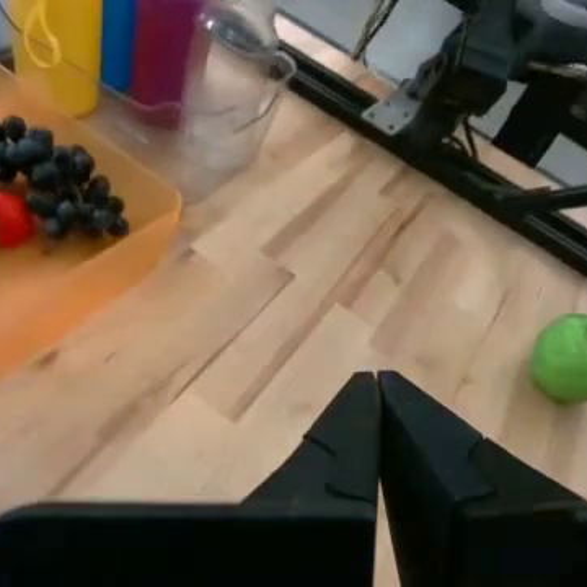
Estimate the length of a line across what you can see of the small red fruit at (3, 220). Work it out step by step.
Actual size ≈ 3.9 cm
Edges: (3, 193), (3, 247)
Size in the image = 247 - 193 = 54 px
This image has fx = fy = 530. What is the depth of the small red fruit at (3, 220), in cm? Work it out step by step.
Depth = focal length × actual size / size in the image = 530 × 3.9 / 54 = 38.3 cm
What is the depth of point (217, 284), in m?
0.448
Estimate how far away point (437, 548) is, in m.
0.066
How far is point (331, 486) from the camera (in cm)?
6.1
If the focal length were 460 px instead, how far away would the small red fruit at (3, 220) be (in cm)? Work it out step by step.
Depth = focal length × actual size / size in the image = 460 × 3.9 / 54 = 33.2 cm
